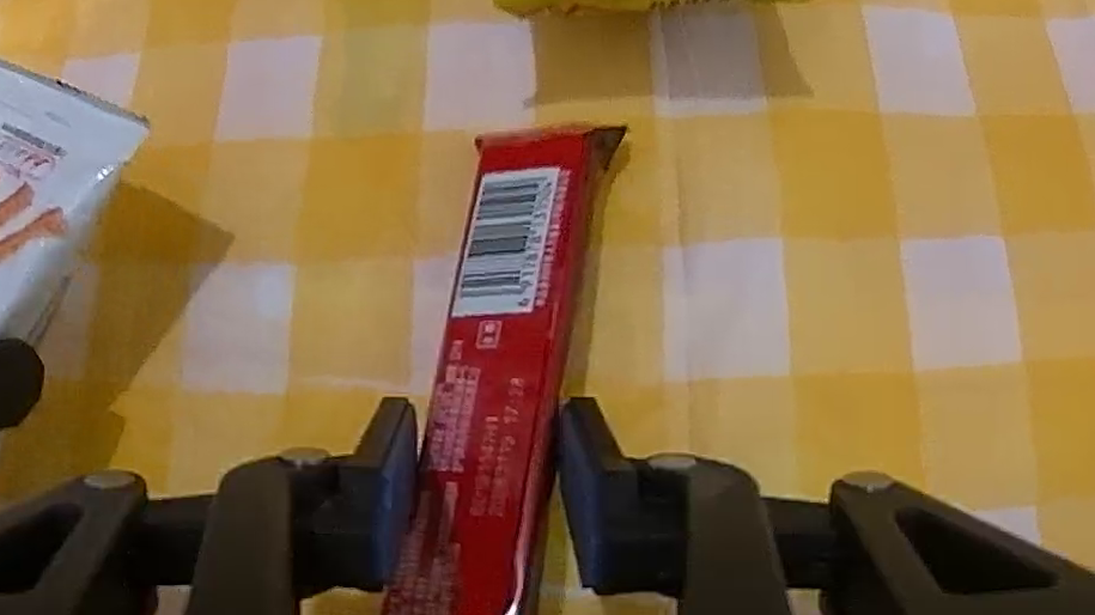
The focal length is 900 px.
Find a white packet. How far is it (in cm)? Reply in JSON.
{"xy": [22, 171], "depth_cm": 17.6}
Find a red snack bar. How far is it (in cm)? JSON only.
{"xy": [467, 560], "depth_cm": 13.3}
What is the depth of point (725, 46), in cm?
21.5
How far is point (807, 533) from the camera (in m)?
0.088
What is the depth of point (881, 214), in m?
0.192
